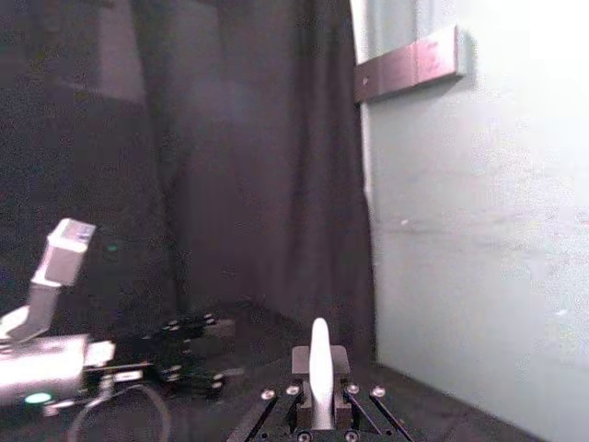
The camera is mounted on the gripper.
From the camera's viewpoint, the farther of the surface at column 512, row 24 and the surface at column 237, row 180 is the surface at column 237, row 180.
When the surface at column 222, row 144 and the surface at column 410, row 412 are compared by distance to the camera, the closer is the surface at column 410, row 412.
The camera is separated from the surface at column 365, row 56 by eighty-six centimetres.
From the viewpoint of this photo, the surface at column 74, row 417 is forty-seven centimetres away.
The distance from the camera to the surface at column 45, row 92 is sixty-six centimetres.
